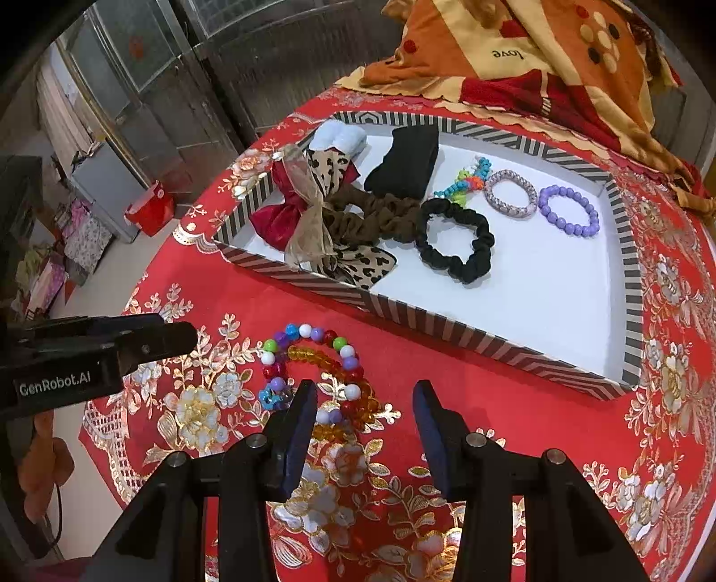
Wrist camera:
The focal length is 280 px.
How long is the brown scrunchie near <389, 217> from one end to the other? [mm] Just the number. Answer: 67
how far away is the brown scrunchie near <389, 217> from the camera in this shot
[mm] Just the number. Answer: 193
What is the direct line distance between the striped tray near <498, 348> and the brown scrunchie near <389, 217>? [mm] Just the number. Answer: 120
